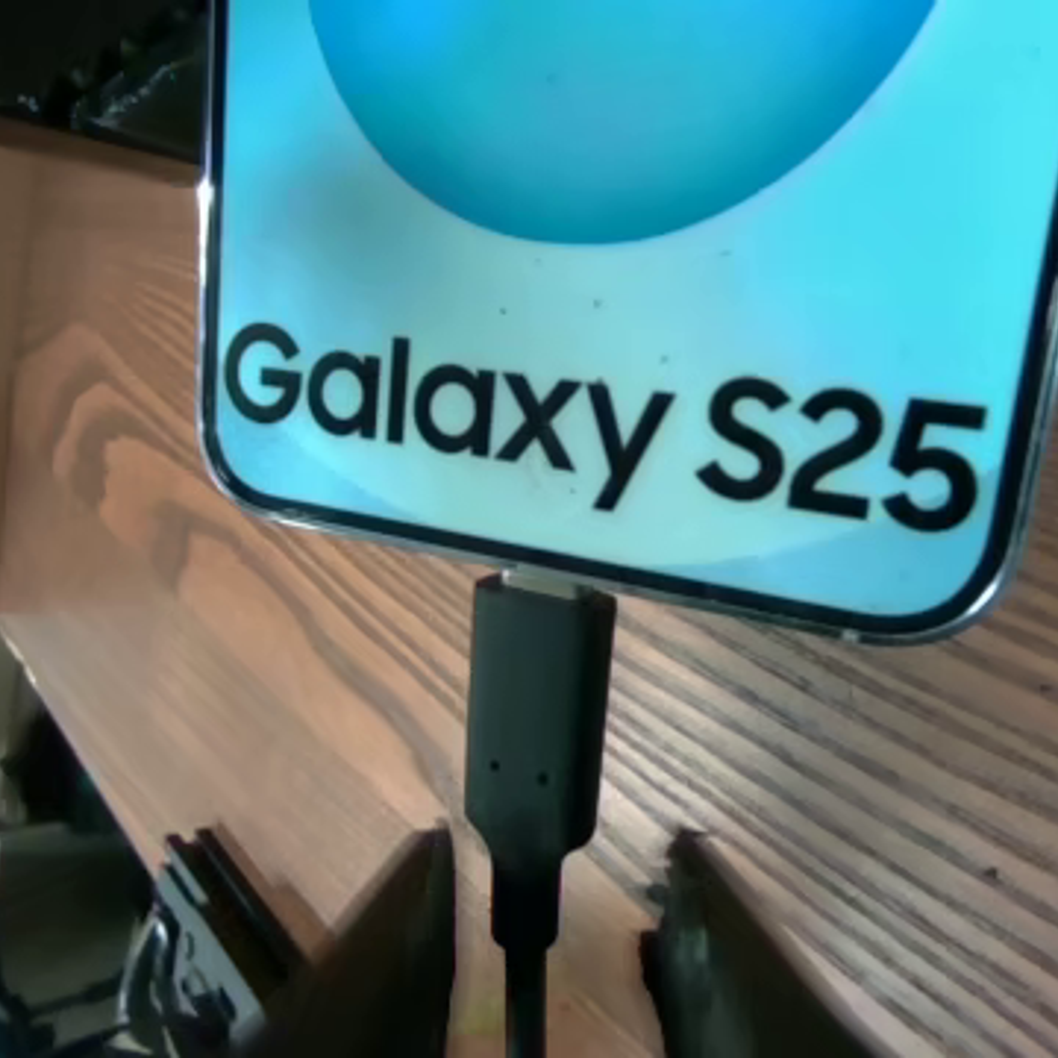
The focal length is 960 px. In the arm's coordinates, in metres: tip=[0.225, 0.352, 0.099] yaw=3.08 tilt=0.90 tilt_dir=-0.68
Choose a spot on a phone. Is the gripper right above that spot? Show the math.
Phone: at (645, 248)
Going straight down, the gripper lands at: (559, 876)
Error right in the picture ≈ 0.024 m
Error up in the picture ≈ 0.055 m
Picture right, in the arm's axes = (cos(yaw), sin(yaw)) = (cos(3.08), sin(3.08)) = (-0.998, 0.062)
Picture up, in the arm's axes = (-sin(yaw), cos(yaw)) = (-0.062, -0.998)
Move = error right * picture right + error up * picture up = 0.024 * (-0.998, 0.062) + 0.055 * (-0.062, -0.998) = (-0.027, -0.053) m
New position = tip + move = (0.225, 0.352) + (-0.027, -0.053) = (0.198, 0.299) m
Length of the move = sqrt((-0.027)^2 + (-0.053)^2) = 0.059 m
Lined up (within 0.02 m)? 0.059 >= 0.02, so no
